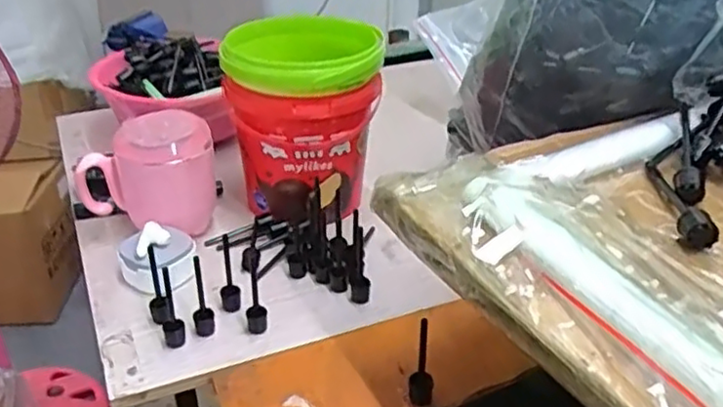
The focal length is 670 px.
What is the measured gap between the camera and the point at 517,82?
1.580 ft

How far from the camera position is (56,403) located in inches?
50.51

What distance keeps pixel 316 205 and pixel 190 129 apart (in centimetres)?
12.1

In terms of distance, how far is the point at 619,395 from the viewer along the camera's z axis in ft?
0.830

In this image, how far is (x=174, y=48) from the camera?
27.60 inches

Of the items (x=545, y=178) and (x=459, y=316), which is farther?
(x=459, y=316)

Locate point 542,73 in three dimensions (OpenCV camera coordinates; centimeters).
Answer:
(12.4, -8.9, 46.7)

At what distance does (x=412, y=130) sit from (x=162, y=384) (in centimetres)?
50.0

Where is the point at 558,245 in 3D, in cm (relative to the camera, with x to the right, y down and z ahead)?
(9.0, 1.9, 31.1)

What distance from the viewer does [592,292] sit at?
0.286m

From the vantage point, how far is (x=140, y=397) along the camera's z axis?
434mm

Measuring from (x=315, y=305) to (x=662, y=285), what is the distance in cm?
27.7

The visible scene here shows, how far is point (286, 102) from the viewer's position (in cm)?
52.1

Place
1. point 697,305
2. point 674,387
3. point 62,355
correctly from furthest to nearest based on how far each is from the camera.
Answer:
point 62,355, point 697,305, point 674,387

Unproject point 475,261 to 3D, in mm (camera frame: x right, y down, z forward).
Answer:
(54, 27, 323)

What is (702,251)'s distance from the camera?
0.326 metres

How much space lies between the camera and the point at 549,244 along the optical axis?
314mm

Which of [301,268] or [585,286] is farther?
[301,268]

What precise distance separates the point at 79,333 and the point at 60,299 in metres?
0.107

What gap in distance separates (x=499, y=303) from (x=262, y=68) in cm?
28.8

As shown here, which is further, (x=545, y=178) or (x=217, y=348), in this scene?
(x=217, y=348)

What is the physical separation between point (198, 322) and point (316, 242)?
0.132 meters

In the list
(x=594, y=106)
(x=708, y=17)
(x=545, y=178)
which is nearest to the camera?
(x=545, y=178)
